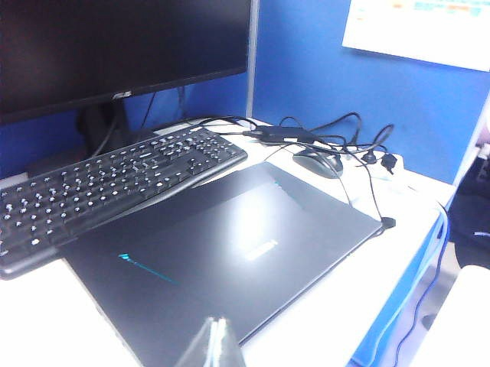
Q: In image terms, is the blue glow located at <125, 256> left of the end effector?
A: yes
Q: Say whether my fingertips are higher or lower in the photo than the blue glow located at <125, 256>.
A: lower
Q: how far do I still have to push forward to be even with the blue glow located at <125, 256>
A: 0.243 m
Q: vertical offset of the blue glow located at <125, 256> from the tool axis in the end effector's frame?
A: down: 0.186 m
